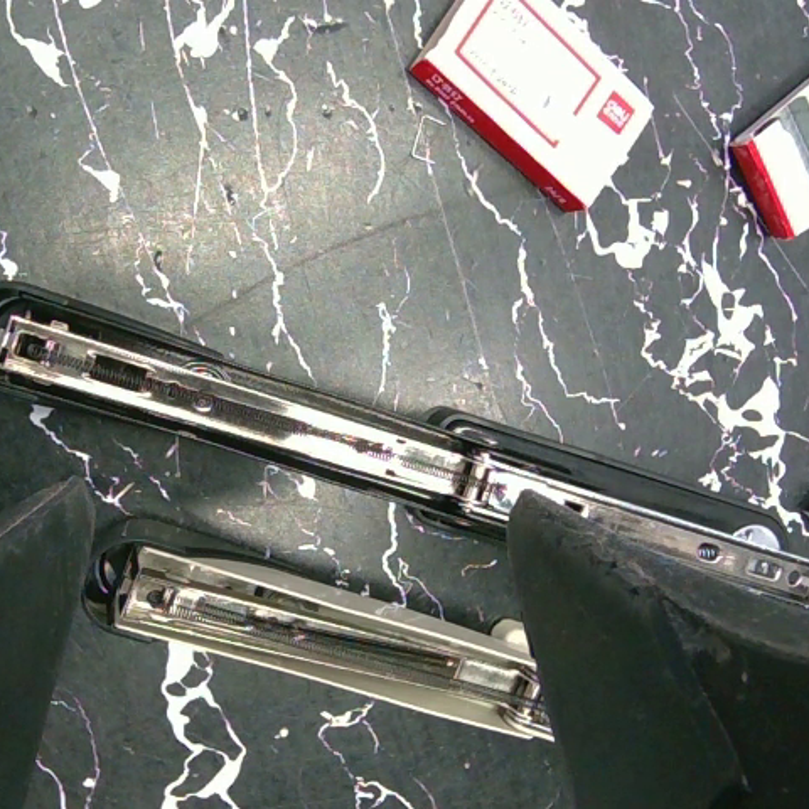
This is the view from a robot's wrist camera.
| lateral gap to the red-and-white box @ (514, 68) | Right: 2.5 inches |
